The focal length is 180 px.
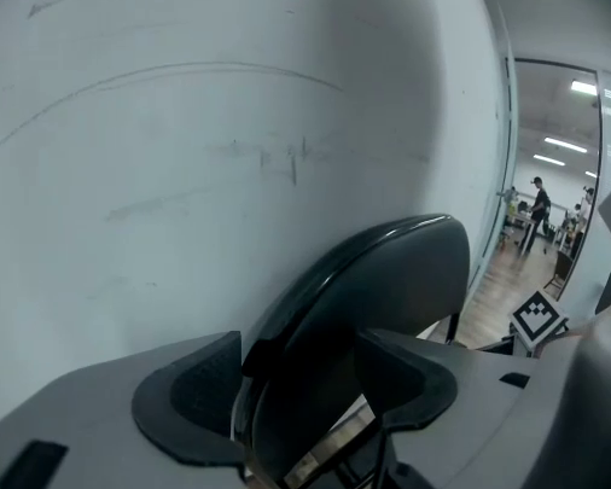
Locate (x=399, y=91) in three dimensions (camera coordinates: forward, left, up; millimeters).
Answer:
(113, -77, 123)

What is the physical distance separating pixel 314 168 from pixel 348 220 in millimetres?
45

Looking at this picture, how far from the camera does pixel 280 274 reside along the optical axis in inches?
4.02

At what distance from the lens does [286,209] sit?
0.09 meters

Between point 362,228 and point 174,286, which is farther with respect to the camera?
point 362,228

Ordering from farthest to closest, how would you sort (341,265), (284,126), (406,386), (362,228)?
(362,228), (341,265), (284,126), (406,386)

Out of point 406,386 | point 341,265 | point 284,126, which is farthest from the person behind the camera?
point 341,265

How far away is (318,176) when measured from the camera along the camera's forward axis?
0.316ft

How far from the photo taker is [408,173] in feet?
0.50

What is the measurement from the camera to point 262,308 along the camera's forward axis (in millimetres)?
105

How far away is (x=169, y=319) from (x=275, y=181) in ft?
0.28

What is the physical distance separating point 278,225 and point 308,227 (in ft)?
0.07

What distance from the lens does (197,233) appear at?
0.226 feet

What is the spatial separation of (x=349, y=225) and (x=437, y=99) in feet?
0.66

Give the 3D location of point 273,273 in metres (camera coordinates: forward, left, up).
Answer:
(0.099, 0.018, -0.016)

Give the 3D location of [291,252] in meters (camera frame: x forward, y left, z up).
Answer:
(0.102, 0.008, -0.005)

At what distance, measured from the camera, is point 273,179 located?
0.268 ft

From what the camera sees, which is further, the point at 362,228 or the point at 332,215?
the point at 362,228

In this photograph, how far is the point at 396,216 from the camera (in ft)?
0.53

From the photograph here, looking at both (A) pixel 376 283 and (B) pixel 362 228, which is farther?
(B) pixel 362 228

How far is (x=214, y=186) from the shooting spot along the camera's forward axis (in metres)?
0.07

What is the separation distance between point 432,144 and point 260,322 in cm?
24.8

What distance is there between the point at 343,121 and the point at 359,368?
0.444 ft
